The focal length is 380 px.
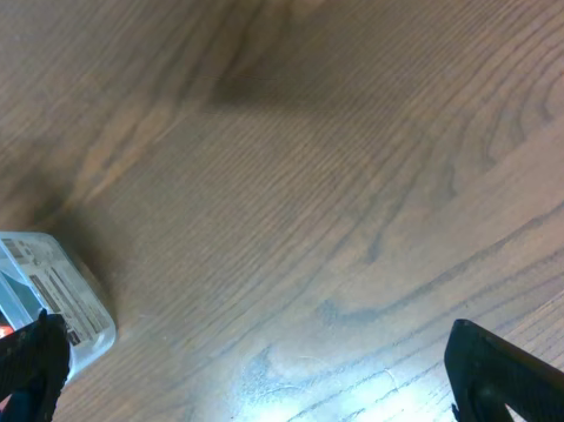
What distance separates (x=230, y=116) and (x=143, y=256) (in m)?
0.130

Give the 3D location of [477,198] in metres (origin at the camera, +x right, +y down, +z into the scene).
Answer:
(0.140, -0.009, 0.284)

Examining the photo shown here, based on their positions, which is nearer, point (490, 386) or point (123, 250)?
point (490, 386)

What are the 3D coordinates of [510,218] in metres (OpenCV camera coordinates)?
(0.163, 0.005, 0.283)

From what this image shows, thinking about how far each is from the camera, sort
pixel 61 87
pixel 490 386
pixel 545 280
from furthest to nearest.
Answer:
pixel 61 87
pixel 545 280
pixel 490 386

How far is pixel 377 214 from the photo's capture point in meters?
0.287

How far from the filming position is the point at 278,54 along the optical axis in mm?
294

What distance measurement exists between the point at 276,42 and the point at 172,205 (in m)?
0.149

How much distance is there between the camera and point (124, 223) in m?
0.296

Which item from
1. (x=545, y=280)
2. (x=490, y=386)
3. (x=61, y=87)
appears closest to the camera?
(x=490, y=386)

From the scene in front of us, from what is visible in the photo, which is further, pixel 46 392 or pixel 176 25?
pixel 176 25

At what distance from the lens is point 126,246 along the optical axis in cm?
29.6

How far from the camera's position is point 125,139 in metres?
0.298

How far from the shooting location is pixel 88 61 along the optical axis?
0.988ft

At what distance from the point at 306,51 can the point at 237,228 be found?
146mm

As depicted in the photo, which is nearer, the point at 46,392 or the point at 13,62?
the point at 46,392

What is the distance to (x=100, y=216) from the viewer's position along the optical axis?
0.298 m

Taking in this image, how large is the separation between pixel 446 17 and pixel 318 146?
0.134 meters

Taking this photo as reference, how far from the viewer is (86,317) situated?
0.261 m

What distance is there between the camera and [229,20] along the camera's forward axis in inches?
11.66

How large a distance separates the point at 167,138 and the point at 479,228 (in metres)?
0.243

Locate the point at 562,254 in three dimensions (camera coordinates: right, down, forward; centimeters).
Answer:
(19.7, 3.1, 28.1)

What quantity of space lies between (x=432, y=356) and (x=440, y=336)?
1.6 cm
